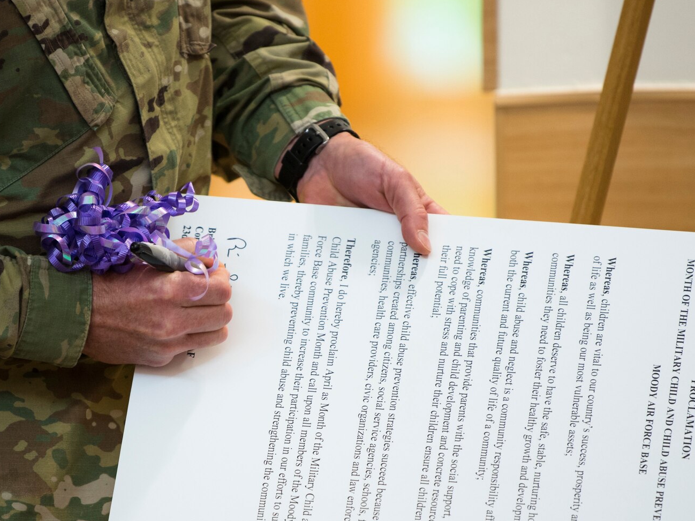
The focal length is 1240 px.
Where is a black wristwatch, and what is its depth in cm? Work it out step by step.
Location: (308, 151)
Endpoints: (279, 183), (336, 119)
Size in the image = sqrt((336 - 279)**2 + (183 - 119)**2) = 86 px
Real size ~ 7.5 cm
Distance = focal length * real size / size in the image = 1240 * 7.5 / 86 = 108.1 cm
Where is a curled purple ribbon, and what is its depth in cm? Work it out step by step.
Location: (116, 227)
Endpoints: (33, 225), (215, 242)
Size in the image = sqrt((215 - 33)**2 + (242 - 225)**2) = 183 px
Real size ~ 13.4 cm
Distance = focal length * real size / size in the image = 1240 * 13.4 / 183 = 90.8 cm
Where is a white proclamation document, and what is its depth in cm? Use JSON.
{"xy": [454, 417], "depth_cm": 88.1}
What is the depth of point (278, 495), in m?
0.875
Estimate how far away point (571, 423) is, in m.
0.875
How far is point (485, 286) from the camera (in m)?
0.909
